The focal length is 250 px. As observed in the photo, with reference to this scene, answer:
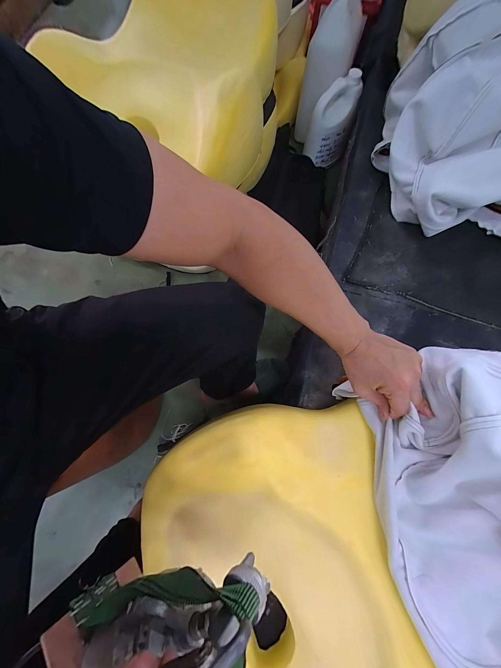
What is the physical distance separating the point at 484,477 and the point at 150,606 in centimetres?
38.0

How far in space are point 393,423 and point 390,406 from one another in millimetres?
46

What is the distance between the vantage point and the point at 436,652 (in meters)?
0.30

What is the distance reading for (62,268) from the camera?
929mm

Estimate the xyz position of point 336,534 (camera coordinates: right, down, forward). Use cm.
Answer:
(12.6, 29.4, 36.5)

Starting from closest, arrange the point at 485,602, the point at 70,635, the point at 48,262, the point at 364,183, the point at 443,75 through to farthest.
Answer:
the point at 70,635 → the point at 485,602 → the point at 443,75 → the point at 364,183 → the point at 48,262

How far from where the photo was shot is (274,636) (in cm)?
40.9

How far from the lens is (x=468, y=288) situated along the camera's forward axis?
561mm

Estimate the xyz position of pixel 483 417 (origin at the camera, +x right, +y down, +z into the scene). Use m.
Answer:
(0.262, 0.094, 0.280)

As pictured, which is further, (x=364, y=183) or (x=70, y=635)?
(x=364, y=183)

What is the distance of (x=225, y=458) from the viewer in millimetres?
340

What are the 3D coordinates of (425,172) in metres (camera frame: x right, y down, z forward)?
(0.374, -0.346, 0.533)

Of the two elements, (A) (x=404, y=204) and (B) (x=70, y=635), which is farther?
(A) (x=404, y=204)

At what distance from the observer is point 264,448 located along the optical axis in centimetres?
34.5

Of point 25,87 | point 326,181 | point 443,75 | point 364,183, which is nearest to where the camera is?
point 25,87

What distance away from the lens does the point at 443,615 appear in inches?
12.22

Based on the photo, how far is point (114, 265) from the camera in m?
0.94

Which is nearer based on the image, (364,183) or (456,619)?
(456,619)

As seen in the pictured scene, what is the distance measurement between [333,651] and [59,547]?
2.457 ft

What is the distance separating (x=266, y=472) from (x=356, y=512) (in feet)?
0.50

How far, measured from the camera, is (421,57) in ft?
1.66

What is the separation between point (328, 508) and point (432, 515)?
138mm

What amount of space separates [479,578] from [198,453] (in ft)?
1.27
